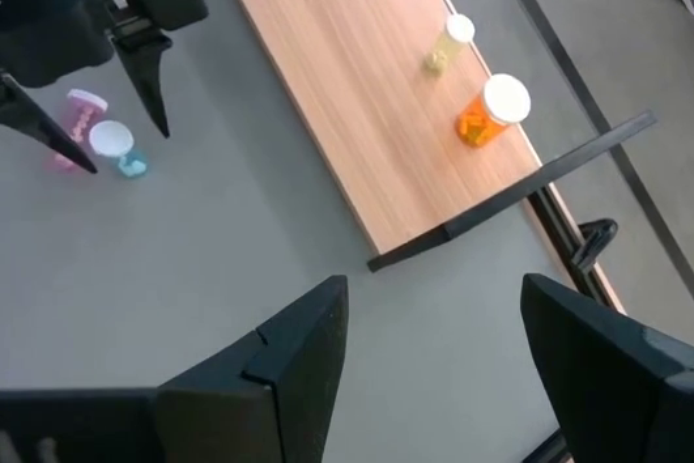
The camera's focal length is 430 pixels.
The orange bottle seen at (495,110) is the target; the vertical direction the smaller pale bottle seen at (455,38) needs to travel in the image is down.
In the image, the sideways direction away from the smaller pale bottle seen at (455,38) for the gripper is left.
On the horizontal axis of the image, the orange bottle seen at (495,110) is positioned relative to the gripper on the right.
